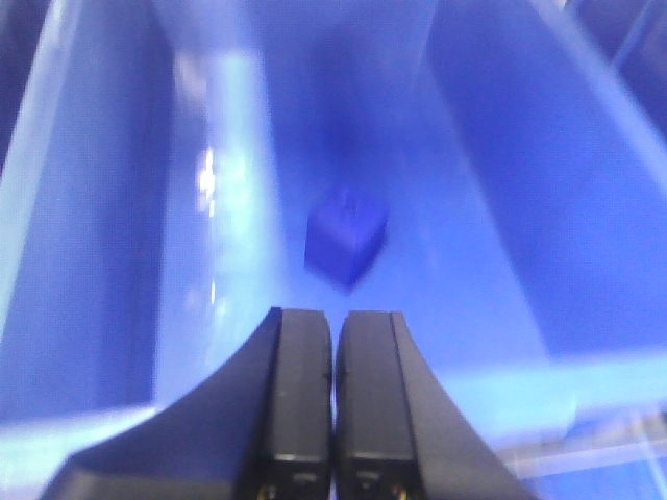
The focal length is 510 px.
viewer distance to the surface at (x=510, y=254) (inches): 16.7
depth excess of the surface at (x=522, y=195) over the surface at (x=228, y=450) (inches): 13.5
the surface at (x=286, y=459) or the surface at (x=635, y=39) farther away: surface at (x=635, y=39)
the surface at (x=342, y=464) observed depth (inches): 2.9
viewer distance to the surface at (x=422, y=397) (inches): 3.4
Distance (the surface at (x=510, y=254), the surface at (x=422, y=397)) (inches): 14.4
